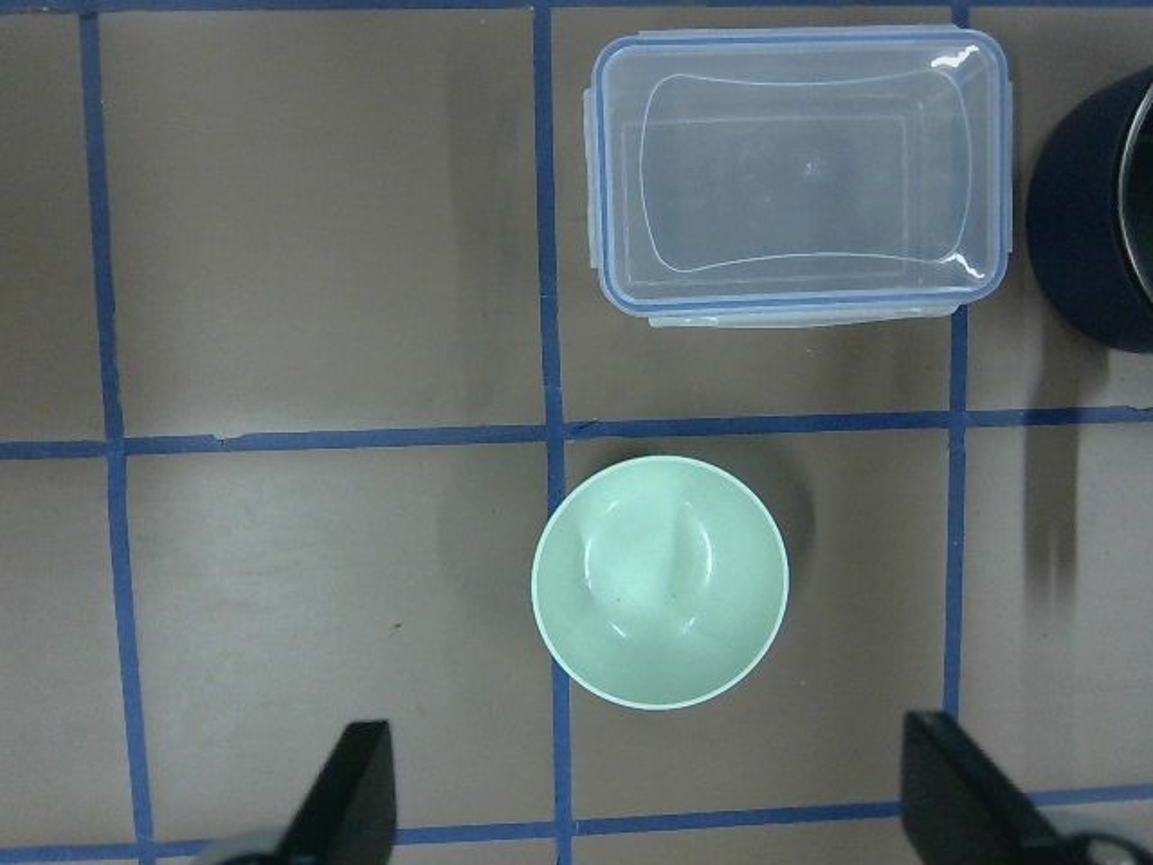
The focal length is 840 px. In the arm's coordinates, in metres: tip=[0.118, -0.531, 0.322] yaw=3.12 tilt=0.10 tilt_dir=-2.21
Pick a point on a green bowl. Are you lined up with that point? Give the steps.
Green bowl: pixel (658, 566)
Spot straight below the gripper: (573, 523)
Error right in the image ~ 0.050 m
Error up in the image ~ -0.030 m
Image right, in the arm's axes = (cos(yaw), sin(yaw)) = (cos(3.12), sin(3.12)) = (-1.000, 0.022)
Image up, in the arm's axes = (-sin(yaw), cos(yaw)) = (-0.022, -1.000)
Move = error right * image right + error up * image up = 0.050 * (-1.000, 0.022) + (-0.030) * (-0.022, -1.000) = (-0.049, 0.031) m
Target = tip + move = (0.118, -0.531) + (-0.049, 0.031) = (0.069, -0.500) m
Distance to move = sqrt((-0.049)**2 + 0.031**2) = 0.058 m
Lined up (within 0.02 m)? 0.058 >= 0.02, so no
